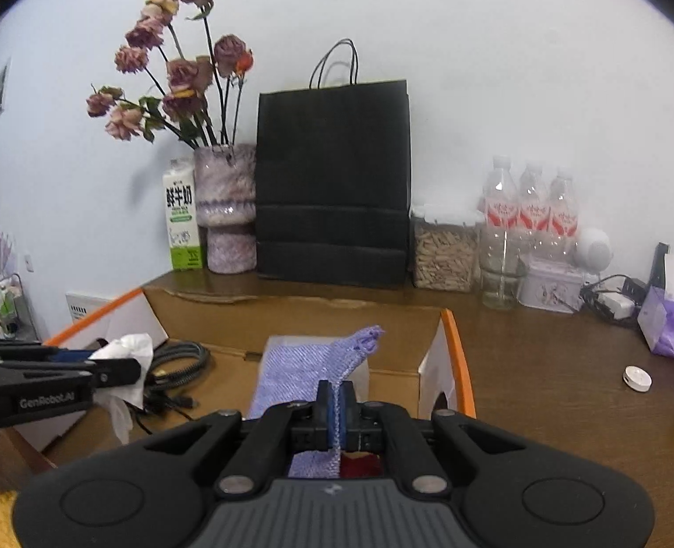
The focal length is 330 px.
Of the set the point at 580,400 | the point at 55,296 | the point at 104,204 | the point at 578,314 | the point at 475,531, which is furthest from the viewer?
the point at 55,296

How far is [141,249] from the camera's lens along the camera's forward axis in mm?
798

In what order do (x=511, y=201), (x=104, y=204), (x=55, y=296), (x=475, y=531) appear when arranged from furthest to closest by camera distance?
1. (x=55, y=296)
2. (x=104, y=204)
3. (x=511, y=201)
4. (x=475, y=531)

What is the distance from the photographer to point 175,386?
0.251m

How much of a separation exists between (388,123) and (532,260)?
0.303 metres

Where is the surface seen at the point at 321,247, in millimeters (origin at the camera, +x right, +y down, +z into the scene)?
(-25, -43, 531)

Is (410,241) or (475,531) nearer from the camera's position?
(475,531)

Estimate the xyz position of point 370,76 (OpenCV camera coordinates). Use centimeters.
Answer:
(6.1, -37.0, 53.1)

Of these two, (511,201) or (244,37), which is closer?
(511,201)

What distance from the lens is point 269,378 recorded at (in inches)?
8.63

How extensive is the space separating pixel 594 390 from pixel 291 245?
482 mm

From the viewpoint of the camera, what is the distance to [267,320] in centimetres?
30.8

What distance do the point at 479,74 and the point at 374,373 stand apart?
0.541 metres

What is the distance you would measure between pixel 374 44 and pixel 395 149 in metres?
0.257

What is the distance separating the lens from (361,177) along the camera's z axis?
1.590ft

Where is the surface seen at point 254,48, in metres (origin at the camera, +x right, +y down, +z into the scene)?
(-0.170, -0.482, 0.559)

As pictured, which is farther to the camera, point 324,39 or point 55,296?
point 55,296

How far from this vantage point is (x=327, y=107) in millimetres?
471

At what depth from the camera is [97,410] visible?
8.95 inches

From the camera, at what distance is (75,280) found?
0.943m

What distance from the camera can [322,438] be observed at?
0.086 m

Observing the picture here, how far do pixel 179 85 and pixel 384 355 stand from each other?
48.6cm

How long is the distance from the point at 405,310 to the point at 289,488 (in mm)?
235
